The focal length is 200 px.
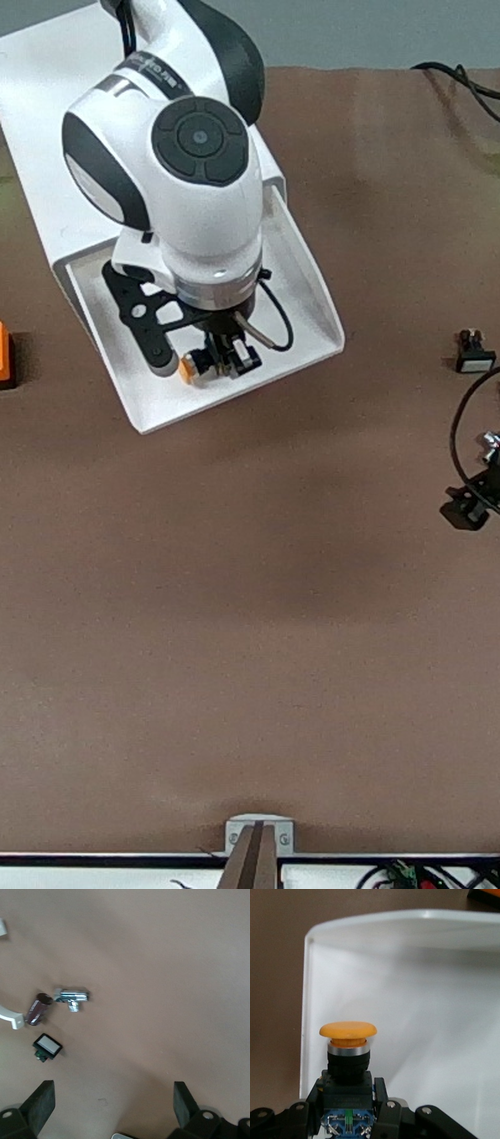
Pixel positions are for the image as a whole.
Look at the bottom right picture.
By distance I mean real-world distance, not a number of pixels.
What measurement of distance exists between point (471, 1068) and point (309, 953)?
10.69 inches

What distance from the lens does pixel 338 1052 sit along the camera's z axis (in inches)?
5.67

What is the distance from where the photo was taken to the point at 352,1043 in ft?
0.491

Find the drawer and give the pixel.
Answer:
(446, 1019)

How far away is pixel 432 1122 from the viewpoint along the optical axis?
100 mm

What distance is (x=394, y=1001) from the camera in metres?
0.259

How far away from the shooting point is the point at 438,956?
0.861ft

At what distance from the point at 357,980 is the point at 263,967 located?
0.822ft

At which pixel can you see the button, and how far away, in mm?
(348, 1061), 144 mm

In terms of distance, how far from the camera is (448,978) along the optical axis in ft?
0.899

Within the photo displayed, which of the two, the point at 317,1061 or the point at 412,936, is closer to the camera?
the point at 412,936

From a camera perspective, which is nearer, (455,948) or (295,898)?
(455,948)

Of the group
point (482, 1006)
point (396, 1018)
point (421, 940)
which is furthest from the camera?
point (482, 1006)

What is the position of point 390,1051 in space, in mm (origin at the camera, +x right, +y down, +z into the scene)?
(21, 51, 277)

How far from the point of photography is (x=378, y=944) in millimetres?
202

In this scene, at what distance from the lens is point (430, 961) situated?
0.260 m

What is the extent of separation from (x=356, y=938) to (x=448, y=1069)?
0.228m

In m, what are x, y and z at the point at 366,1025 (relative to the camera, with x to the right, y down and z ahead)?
(-0.007, 0.009, 0.163)

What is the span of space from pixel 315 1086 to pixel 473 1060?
245 mm
